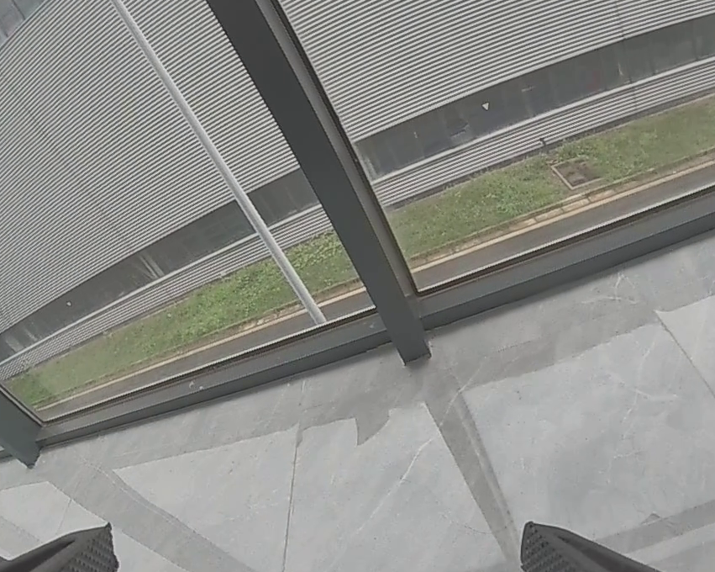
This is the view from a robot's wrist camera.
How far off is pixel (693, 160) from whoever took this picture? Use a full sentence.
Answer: The distance from the camera to pixel (693, 160) is 85.7 cm.
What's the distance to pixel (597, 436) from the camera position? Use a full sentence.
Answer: Seen from the camera, pixel (597, 436) lies at a depth of 65.9 cm.
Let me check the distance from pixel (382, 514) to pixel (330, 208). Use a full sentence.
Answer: The actual distance between pixel (382, 514) and pixel (330, 208) is close to 54.7 cm.
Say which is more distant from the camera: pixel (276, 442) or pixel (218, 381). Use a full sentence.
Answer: Of pixel (276, 442) and pixel (218, 381), the one with the larger depth is pixel (218, 381).
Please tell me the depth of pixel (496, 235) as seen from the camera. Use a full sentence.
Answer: Relative to the camera, pixel (496, 235) sits at a depth of 95.8 cm.
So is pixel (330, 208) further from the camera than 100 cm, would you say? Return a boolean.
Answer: false
